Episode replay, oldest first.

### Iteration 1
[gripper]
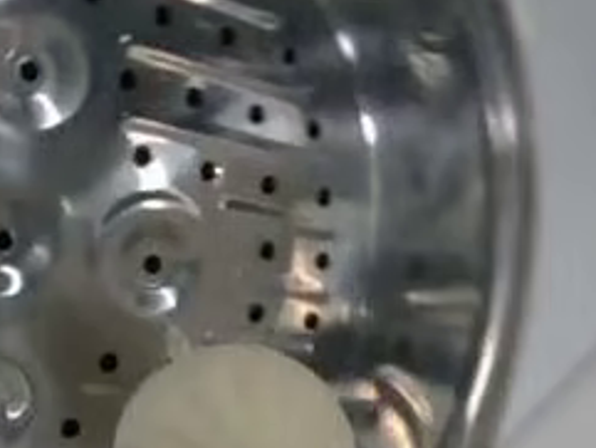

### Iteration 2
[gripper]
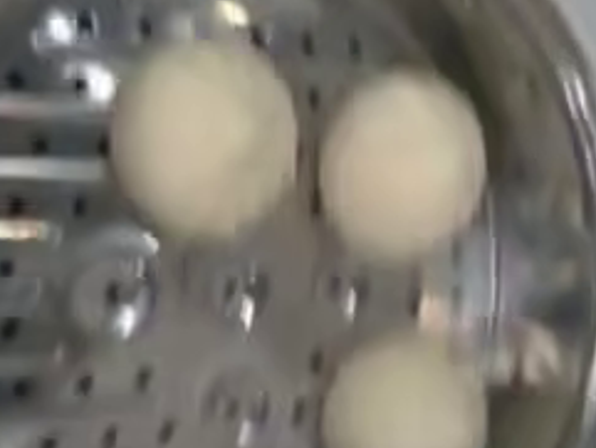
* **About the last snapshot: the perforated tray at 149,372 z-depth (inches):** 12.6
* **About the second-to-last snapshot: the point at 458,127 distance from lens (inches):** 10.6
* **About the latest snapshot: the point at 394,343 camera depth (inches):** 14.4
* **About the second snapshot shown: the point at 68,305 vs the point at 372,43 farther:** point at 372,43
